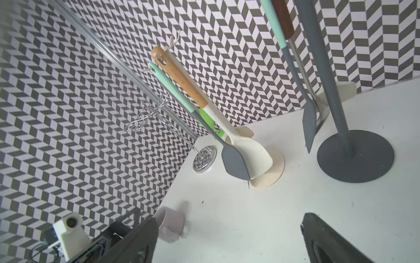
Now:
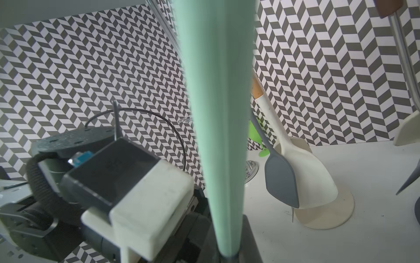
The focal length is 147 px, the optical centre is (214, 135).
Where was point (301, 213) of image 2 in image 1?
[253, 180]
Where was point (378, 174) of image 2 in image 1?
[295, 136]
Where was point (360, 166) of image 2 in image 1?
[285, 132]
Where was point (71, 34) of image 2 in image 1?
out of view
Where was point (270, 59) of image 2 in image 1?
[207, 53]
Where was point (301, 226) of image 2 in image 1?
[254, 189]
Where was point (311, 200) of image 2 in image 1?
[257, 170]
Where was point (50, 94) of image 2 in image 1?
out of view
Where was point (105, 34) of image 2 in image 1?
out of view
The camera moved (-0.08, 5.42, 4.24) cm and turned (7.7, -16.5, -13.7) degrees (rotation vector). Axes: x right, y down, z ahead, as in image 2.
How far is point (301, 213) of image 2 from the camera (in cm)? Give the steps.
Same point in image 1: (253, 180)
Lens distortion: small, but non-square pixels can throw off triangulation
Estimated depth ≈ 33.7 cm
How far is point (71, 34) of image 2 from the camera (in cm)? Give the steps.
Same point in image 1: out of view, so can't triangulate
Estimated depth ≈ 58.9 cm
